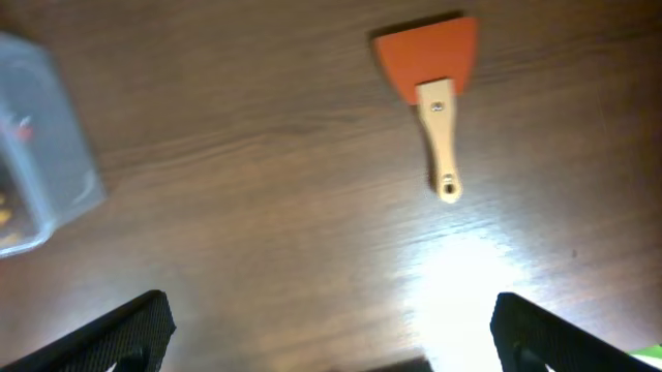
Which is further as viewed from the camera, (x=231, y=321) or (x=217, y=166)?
(x=231, y=321)

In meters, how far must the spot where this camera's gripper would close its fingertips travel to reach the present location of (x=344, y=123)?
0.28

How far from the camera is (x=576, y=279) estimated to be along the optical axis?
407 mm

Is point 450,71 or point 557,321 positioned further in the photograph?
point 450,71

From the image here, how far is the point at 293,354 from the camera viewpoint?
1.370 ft

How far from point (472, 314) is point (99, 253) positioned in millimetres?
447

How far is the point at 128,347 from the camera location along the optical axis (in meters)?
0.08

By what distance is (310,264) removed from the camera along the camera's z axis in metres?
0.39

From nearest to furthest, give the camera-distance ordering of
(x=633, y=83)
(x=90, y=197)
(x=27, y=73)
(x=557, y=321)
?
(x=557, y=321)
(x=27, y=73)
(x=90, y=197)
(x=633, y=83)

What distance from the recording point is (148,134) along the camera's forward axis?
13.82 inches

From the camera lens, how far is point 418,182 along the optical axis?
37.3 cm

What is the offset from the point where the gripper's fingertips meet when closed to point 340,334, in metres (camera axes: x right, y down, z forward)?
(0.016, 0.150, 0.318)

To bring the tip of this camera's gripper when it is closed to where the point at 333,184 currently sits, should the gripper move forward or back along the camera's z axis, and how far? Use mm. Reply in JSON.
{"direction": "forward", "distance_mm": 275}

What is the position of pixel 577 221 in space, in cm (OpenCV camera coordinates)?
(29.3, 4.3, 39.0)

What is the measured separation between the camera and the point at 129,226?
0.37 meters

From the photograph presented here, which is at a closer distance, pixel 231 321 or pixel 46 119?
pixel 46 119

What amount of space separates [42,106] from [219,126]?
15.2 centimetres

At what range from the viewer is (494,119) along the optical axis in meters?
0.36

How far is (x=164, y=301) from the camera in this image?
9.4 cm

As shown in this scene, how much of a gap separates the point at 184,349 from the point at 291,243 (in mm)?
194

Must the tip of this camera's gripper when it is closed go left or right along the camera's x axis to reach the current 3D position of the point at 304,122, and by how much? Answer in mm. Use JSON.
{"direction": "left", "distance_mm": 24}

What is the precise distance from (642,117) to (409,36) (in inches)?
10.97

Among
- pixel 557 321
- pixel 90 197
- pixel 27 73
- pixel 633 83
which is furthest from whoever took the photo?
pixel 633 83

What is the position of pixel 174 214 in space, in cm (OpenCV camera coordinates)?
(-17.1, 3.3, 37.1)

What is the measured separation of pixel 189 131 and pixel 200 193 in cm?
6.8

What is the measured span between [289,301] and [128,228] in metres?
0.20

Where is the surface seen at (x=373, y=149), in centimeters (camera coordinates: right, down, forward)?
(5.0, -3.8, 36.3)
